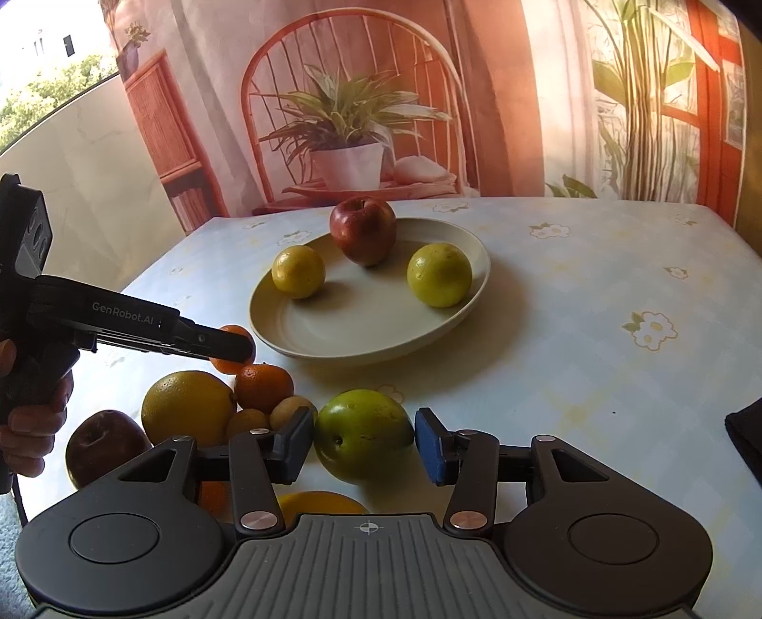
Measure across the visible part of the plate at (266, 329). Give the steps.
Physical size ≈ 18.6 cm
Edges: (249, 320), (493, 267)
Size in pixels = sqrt((493 - 249)^2 + (320 - 267)^2) = 250 px
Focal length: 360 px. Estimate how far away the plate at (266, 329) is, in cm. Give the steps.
Distance from the camera = focal length * physical size / size in pixels = 360 * 18.6 / 250 = 26.8 cm
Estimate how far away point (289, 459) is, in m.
0.098
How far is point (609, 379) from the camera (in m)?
0.174
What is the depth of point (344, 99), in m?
0.485
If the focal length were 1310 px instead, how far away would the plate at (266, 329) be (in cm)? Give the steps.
Distance from the camera = focal length * physical size / size in pixels = 1310 * 18.6 / 250 = 97.5 cm
